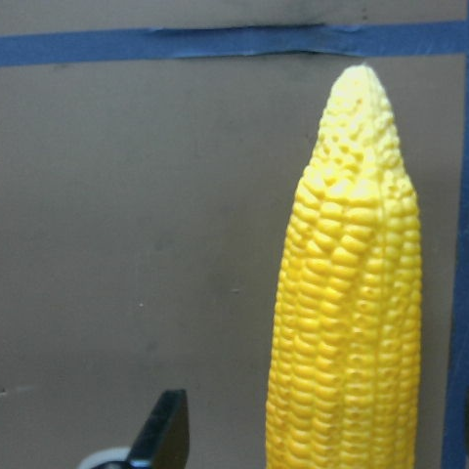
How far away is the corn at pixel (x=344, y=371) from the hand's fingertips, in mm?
37 mm
